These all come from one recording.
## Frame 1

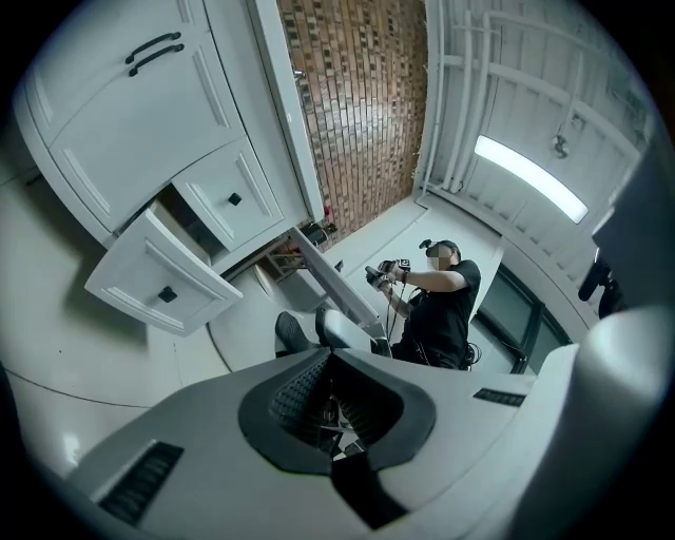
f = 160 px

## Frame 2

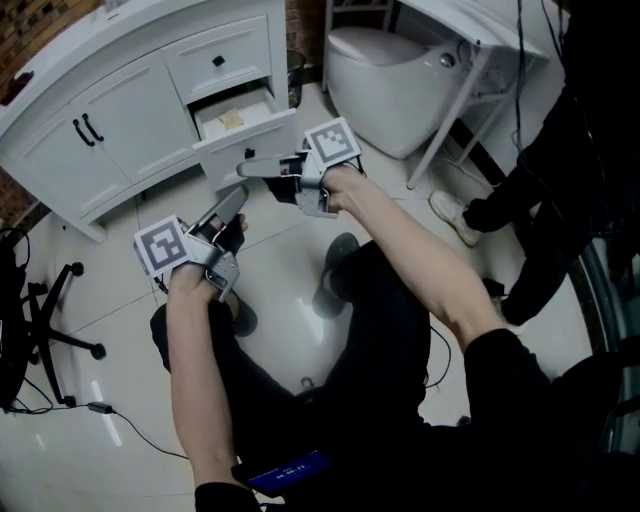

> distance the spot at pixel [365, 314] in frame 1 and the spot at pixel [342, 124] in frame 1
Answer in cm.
110.2
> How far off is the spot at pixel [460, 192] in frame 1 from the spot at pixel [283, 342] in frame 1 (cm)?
218.3
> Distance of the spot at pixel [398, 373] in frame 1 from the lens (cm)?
6.5
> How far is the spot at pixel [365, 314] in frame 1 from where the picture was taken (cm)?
69.9
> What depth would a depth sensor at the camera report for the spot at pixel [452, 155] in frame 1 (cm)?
116.9
